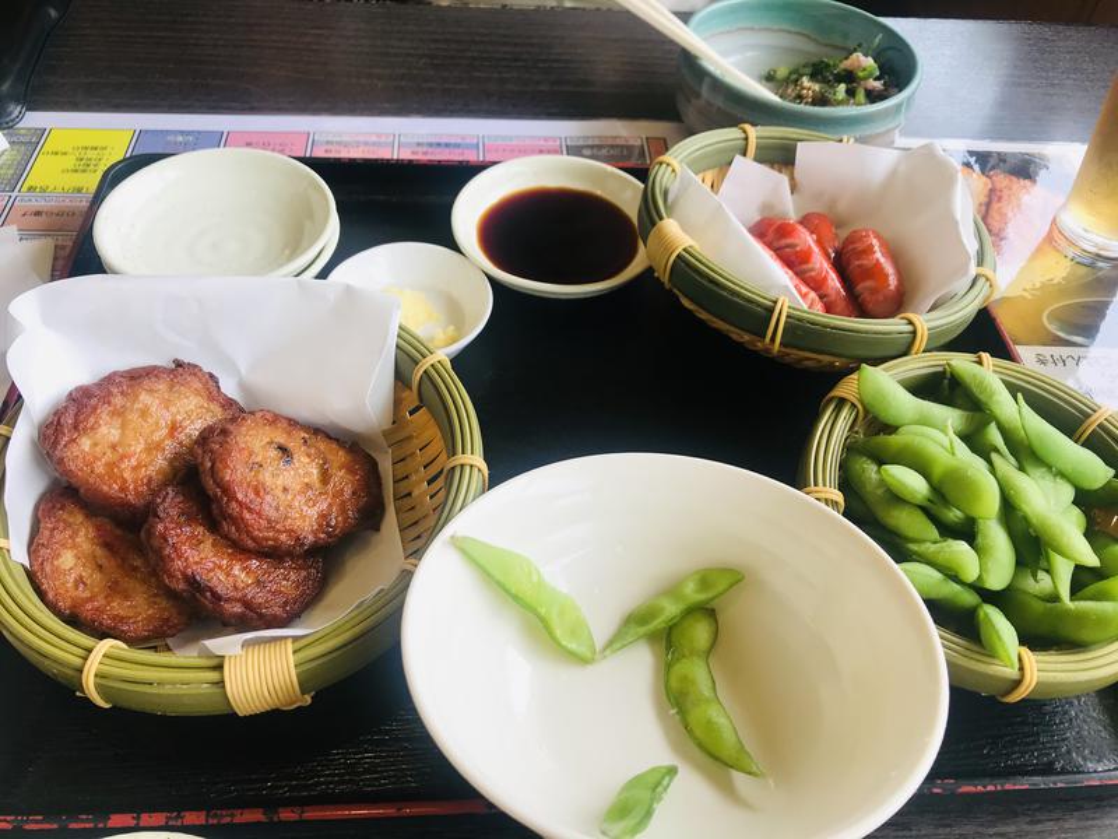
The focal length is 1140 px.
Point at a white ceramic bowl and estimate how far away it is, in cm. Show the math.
Location: (217, 216)
Opposite edges: (94, 227), (334, 207)
Apparent size = sqrt((334 - 94)**2 + (227 - 207)**2) = 241 px
Actual size ~ 10.5 cm
Depth = focal length * actual size / apparent size = 1140 * 10.5 / 241 = 49.7 cm
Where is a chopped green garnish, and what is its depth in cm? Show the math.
Location: (835, 80)
Opposite edges: (766, 80), (889, 79)
Apparent size = sqrt((889 - 766)**2 + (80 - 79)**2) = 123 px
Actual size ~ 6.3 cm
Depth = focal length * actual size / apparent size = 1140 * 6.3 / 123 = 58.4 cm
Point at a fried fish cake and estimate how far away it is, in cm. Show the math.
Location: (132, 434)
Opposite edges: (62, 476), (217, 382)
Apparent size = sqrt((217 - 62)**2 + (476 - 382)**2) = 181 px
Actual size ~ 6.2 cm
Depth = focal length * actual size / apparent size = 1140 * 6.2 / 181 = 39.0 cm
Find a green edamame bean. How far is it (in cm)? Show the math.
Location: (702, 691)
Opposite edges: (679, 618), (731, 768)
Apparent size = sqrt((731 - 679)**2 + (768 - 618)**2) = 159 px
Actual size ~ 5.0 cm
Depth = focal length * actual size / apparent size = 1140 * 5.0 / 159 = 35.8 cm
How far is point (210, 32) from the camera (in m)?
0.64
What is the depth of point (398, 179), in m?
0.55
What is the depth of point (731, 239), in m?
0.46
